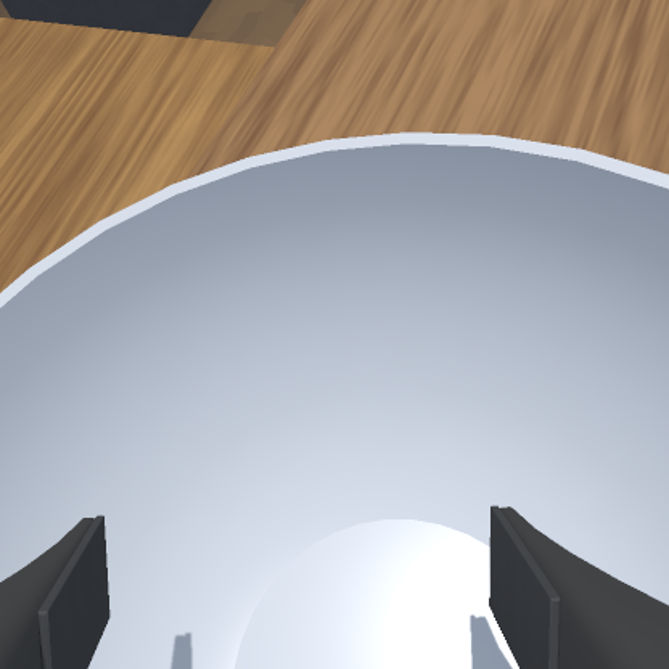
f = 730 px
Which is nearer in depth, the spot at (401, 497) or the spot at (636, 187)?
the spot at (636, 187)
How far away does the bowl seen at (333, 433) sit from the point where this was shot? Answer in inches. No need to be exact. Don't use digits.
seven inches
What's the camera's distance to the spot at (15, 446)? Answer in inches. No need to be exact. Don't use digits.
six inches
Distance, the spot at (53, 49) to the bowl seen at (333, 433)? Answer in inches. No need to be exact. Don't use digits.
nine inches
